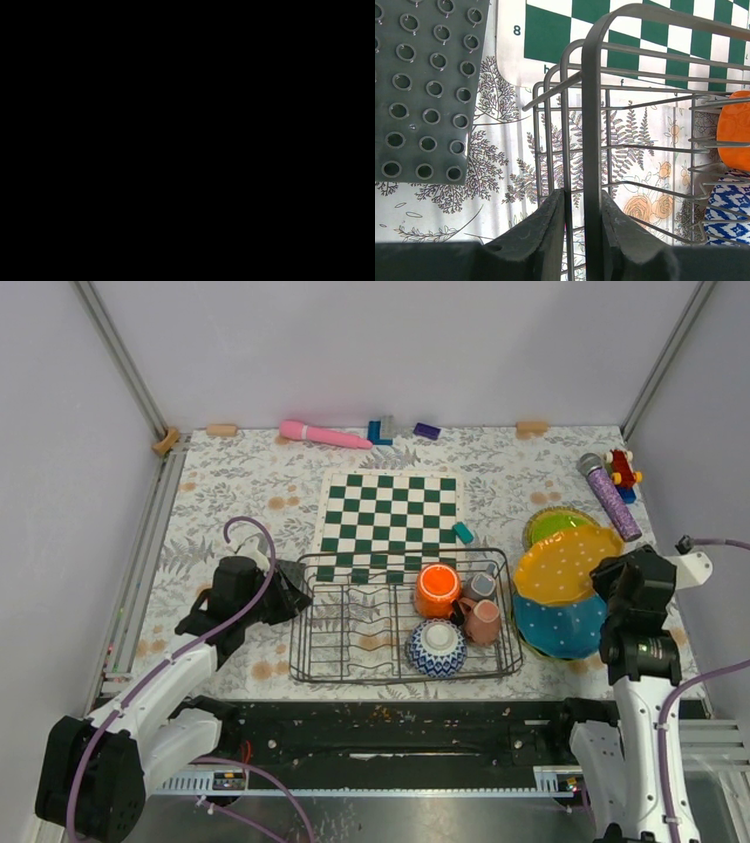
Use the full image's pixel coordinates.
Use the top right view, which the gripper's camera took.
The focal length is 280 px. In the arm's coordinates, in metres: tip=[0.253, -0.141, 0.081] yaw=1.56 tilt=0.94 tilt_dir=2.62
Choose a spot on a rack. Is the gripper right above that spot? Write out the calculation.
Rack: pixel (592, 98)
Going straight down, the gripper lands at: (526, 177)
Offset right in the image ≈ -0.023 m (as if seen from straight overhead; perspective puts the point's pixel right of the landing spot)
Offset up in the image ≈ 0.045 m
Image right, in the arm's axes = (cos(yaw), sin(yaw)) = (cos(1.56), sin(1.56)) = (0.011, 1.000)
Image up, in the arm's axes = (-sin(yaw), cos(yaw)) = (-1.000, 0.011)
Move = offset right × image right + offset up × image up = -0.023 × (0.011, 1.000) + 0.045 × (-1.000, 0.011) = (-0.045, -0.023) m
Goal = tip + move = (0.253, -0.141) + (-0.045, -0.023) = (0.208, -0.164) m
Length of the move = √((-0.045)² + (-0.023)²) = 0.051 m
Lined up (within 0.02 m)? 0.051 ≥ 0.02, so no
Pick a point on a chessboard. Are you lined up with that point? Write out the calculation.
Chessboard: pixel (634, 39)
Going straight down, the gripper lands at: (526, 177)
Offset right in the image ≈ 0.102 m
Offset up in the image ≈ 0.117 m
Image right, in the arm's axes = (cos(yaw), sin(yaw)) = (cos(1.56), sin(1.56)) = (0.011, 1.000)
Image up, in the arm's axes = (-sin(yaw), cos(yaw)) = (-1.000, 0.011)
Move = offset right × image right + offset up × image up = 0.102 × (0.011, 1.000) + 0.117 × (-1.000, 0.011) = (-0.116, 0.103) m
Goal = tip + move = (0.253, -0.141) + (-0.116, 0.103) = (0.137, -0.038) m
Length of the move = √((-0.116)² + 0.103²) = 0.155 m
Lined up (within 0.02 m)? 0.155 ≥ 0.02, so no
